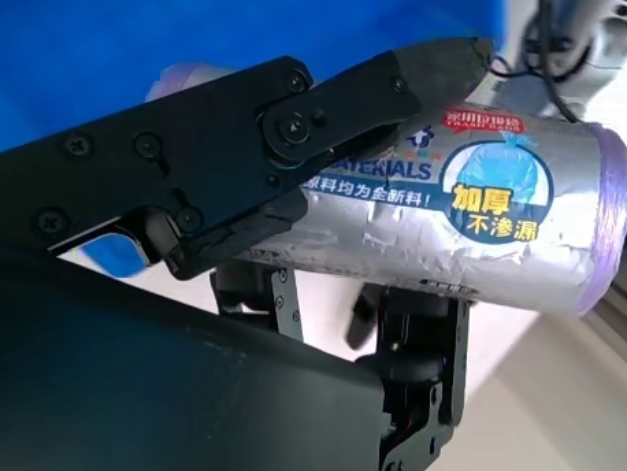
Q1. In this picture, how far from the camera is the roll seen at (x=500, y=214)?
A1. 10.2 cm.

Q2. Please tell me the depth of point (x=564, y=181) as seen from the camera.
A2. 10.2 cm.

Q3. What's the camera depth reading for point (x=394, y=201)?
A3. 10.5 cm.

Q4. Tell me if point (x=296, y=23) is beyond 14 cm from the camera.
A4. Yes.

Q5. Can you tell how far point (x=600, y=227) is from the camera?
A5. 10.4 cm.

Q6. Between point (x=223, y=100) and point (x=299, y=19), what's closest to the camera?
A6. Point (x=223, y=100).

Q7. the depth at point (x=479, y=204)?
A7. 10.2 cm.

